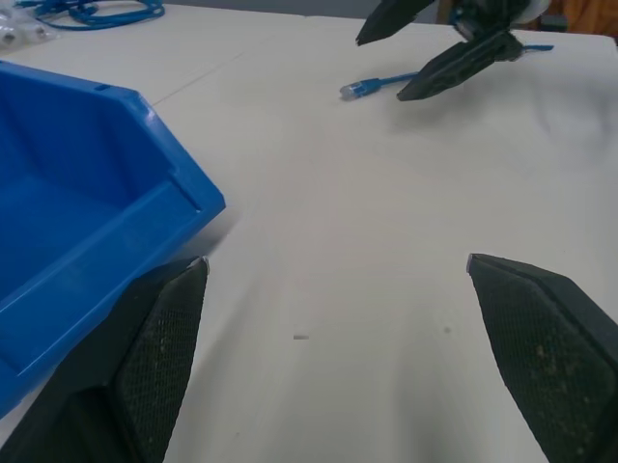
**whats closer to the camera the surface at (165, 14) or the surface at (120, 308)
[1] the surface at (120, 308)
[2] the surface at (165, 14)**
1

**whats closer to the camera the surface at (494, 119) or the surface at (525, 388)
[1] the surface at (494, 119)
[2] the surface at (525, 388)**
2

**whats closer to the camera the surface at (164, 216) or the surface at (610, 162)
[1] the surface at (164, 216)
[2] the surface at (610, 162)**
1

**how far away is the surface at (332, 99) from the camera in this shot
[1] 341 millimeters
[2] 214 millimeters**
1

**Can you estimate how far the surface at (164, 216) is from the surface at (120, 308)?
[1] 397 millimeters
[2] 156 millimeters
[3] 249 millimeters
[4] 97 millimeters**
4

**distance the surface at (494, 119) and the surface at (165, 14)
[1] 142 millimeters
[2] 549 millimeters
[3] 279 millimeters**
2

